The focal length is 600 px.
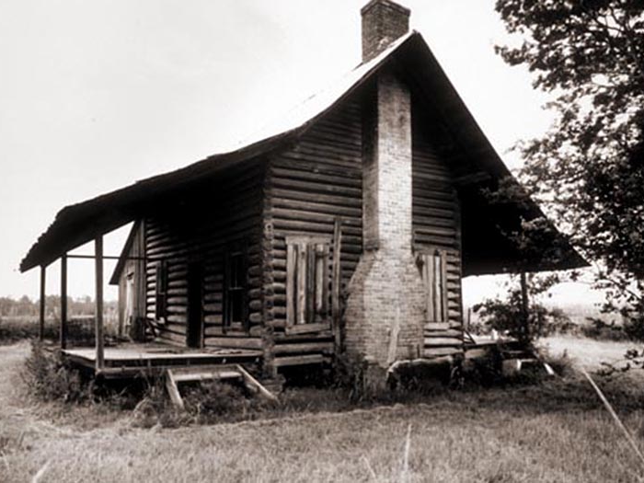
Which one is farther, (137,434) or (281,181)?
(281,181)

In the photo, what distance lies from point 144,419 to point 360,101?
791cm

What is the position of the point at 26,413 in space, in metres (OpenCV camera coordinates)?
(-4.46, 2.59, 9.03)

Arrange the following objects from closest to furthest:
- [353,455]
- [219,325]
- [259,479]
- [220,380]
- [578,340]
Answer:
[259,479] → [353,455] → [220,380] → [219,325] → [578,340]

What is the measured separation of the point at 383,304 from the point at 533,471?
235 inches

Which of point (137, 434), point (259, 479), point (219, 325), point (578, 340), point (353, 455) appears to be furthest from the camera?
point (578, 340)

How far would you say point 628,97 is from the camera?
425 inches

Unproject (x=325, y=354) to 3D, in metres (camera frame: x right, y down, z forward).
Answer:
(0.06, 2.26, 11.97)

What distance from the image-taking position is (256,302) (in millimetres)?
11453

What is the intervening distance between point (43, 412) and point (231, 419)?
9.64 ft

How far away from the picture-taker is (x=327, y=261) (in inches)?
475

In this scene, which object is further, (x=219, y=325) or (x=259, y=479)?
(x=219, y=325)

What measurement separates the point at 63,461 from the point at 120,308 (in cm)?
1443

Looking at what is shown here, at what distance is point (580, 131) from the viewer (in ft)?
36.5

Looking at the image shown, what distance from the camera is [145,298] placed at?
17.1m

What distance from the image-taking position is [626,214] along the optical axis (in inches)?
380

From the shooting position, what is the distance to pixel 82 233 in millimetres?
11051

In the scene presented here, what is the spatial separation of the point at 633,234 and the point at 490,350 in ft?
19.6

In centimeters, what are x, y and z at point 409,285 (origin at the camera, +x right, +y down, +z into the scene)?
(178, 89, 1216)

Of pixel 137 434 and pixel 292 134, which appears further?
pixel 292 134

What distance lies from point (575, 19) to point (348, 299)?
22.7ft

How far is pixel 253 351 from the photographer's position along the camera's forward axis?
11.2 metres

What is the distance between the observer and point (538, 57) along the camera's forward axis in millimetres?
12082
